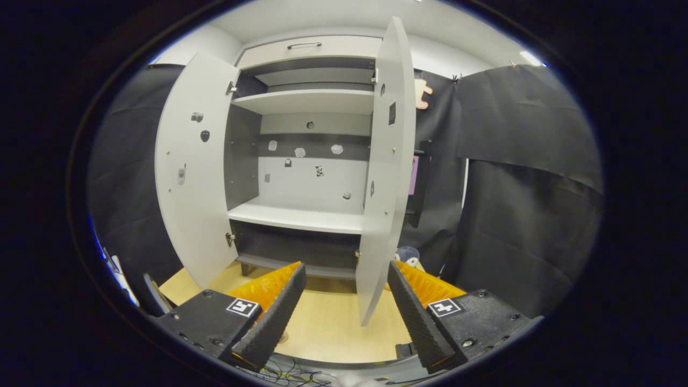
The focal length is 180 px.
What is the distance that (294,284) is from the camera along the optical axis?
0.372 feet

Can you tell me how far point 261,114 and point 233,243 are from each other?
2.120ft

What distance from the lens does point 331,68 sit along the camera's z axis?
1.534ft

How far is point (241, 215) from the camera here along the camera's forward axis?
1.634ft

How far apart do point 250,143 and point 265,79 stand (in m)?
0.34

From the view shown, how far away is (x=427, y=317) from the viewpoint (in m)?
0.06

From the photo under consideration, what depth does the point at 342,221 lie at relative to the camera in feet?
1.88

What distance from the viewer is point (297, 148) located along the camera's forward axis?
729mm

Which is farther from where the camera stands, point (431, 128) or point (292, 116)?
point (431, 128)

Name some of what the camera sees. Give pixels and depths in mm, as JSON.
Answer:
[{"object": "tabletop", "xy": [328, 328], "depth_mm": 408}]

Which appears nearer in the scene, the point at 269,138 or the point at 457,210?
the point at 269,138

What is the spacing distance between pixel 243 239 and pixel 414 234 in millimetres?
1034

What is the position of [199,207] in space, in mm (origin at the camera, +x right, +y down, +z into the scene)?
(-394, 30, 341)

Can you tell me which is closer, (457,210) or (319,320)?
(319,320)

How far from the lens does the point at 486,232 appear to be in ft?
2.32

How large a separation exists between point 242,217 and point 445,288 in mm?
572

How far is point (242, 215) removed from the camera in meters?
0.50

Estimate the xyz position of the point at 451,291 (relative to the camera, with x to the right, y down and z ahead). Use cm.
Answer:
(7.0, 7.0, 8.1)
